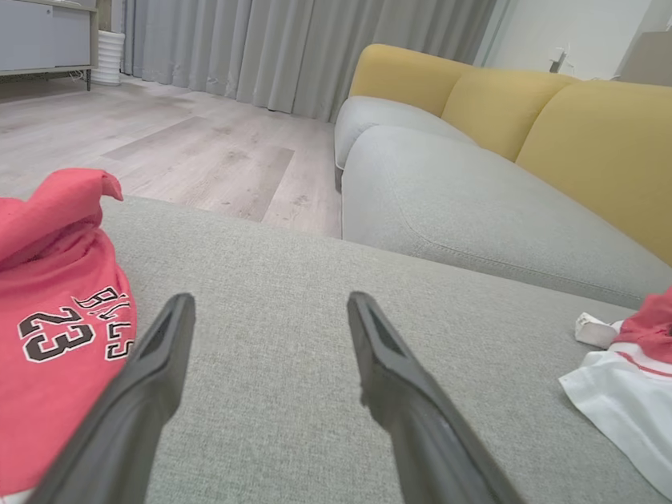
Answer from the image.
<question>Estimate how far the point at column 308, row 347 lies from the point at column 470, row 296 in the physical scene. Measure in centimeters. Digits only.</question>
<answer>19.0</answer>
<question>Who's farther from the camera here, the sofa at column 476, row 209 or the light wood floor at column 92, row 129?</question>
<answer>light wood floor</answer>
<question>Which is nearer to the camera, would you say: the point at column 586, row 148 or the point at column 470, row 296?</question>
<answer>point at column 470, row 296</answer>
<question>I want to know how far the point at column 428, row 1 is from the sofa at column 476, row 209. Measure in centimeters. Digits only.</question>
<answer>322.6</answer>
